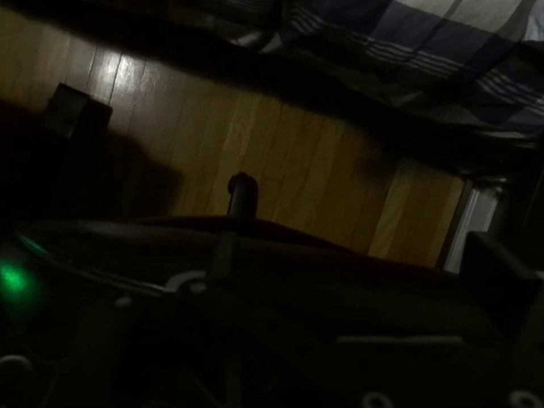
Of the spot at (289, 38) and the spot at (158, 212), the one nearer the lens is the spot at (289, 38).
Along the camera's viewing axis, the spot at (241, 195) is 1118 millimetres out.
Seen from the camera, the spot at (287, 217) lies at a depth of 1240 millimetres.
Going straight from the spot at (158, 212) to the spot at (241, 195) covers 258 millimetres.
